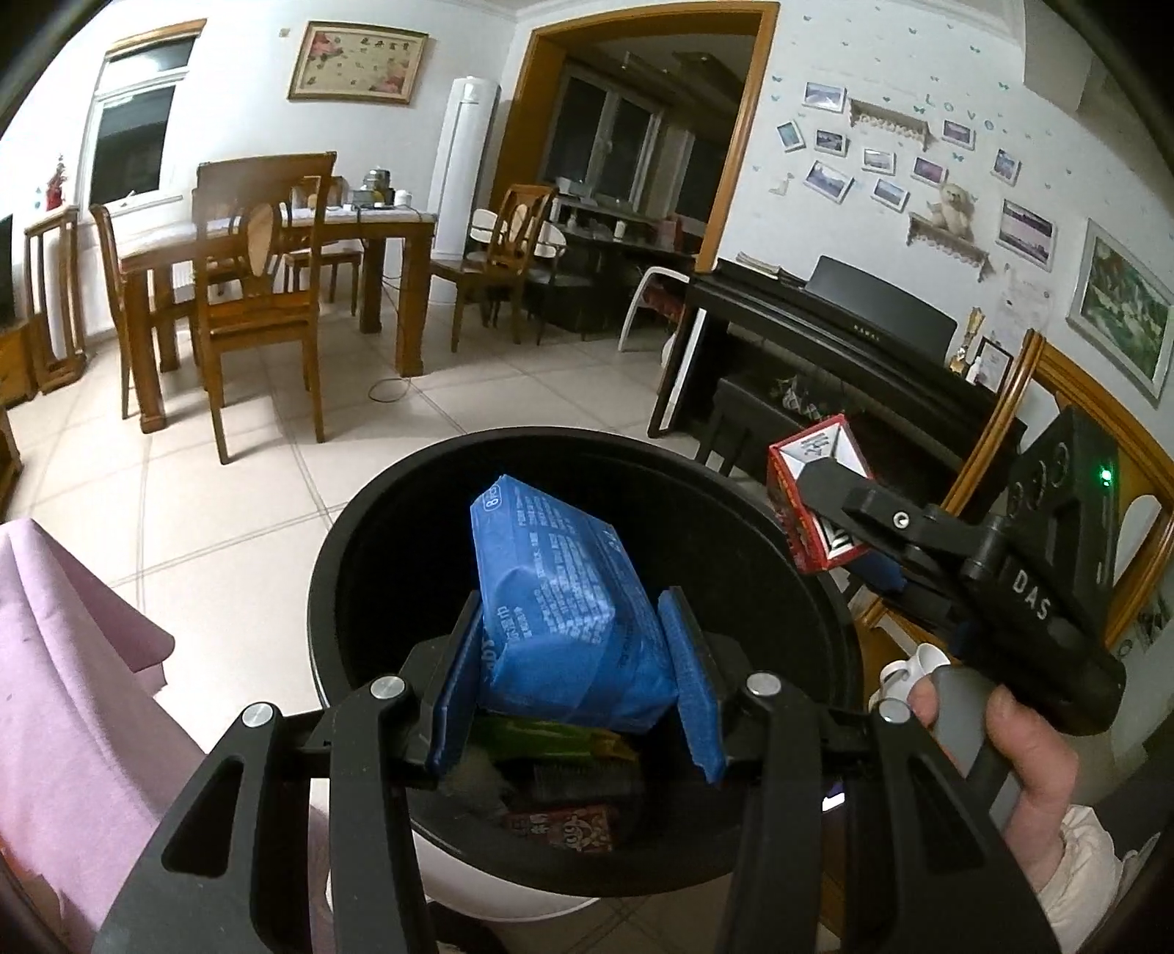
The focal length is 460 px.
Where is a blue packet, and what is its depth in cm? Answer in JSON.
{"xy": [572, 641], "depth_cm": 9.6}
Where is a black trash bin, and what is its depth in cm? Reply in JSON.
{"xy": [393, 581], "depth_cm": 22.0}
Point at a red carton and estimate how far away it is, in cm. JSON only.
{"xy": [821, 544], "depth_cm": 17.6}
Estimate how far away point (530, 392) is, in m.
2.18
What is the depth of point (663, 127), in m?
3.76
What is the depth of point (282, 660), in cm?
80.0
